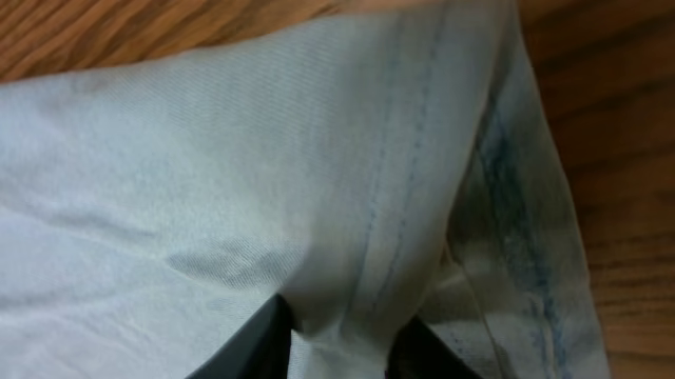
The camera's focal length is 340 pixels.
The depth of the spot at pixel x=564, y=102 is 69 millimetres.
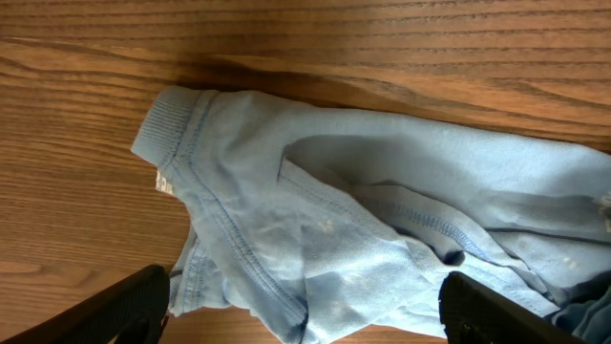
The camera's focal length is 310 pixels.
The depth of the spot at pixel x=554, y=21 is 136 millimetres.
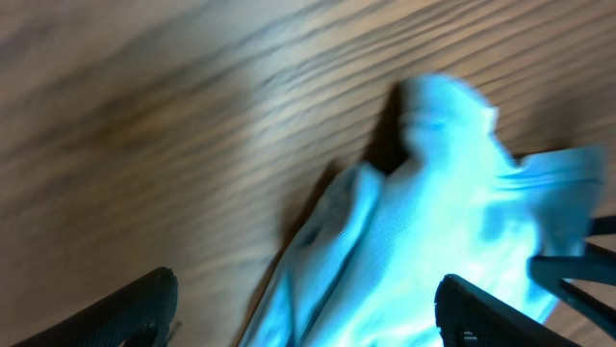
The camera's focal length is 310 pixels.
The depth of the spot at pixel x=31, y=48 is 120 millimetres.
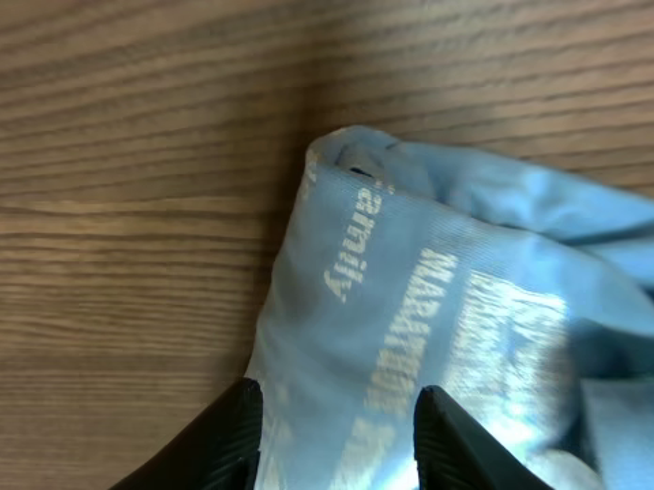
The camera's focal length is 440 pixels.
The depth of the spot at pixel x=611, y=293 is 161 millimetres.
